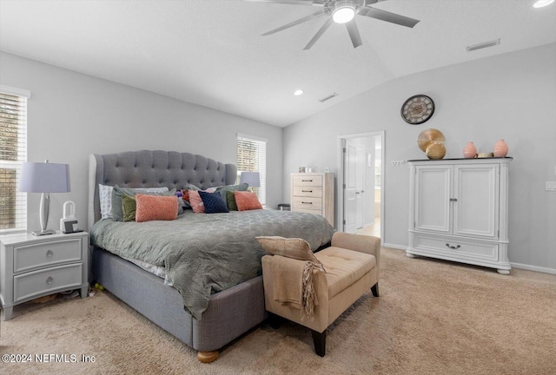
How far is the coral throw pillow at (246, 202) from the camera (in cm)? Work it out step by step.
Edge pixels: (235, 202), (260, 202)
Physical size ≈ 34.0 cm
Apparent size = 260 − 235 = 25 px
Focal length ≈ 270 px
Depth = focal length × physical size / apparent size = 270 × 34.0 / 25 = 367.2 cm
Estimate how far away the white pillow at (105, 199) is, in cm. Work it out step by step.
Edge pixels: (105, 184), (105, 219)
Physical size ≈ 38.0 cm
Apparent size = 219 − 184 = 35 px
Depth = focal length × physical size / apparent size = 270 × 38.0 / 35 = 293.1 cm
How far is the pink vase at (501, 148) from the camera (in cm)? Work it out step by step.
Edge pixels: (500, 139), (500, 157)
Physical size ≈ 23.0 cm
Apparent size = 157 − 139 = 18 px
Depth = focal length × physical size / apparent size = 270 × 23.0 / 18 = 345.0 cm
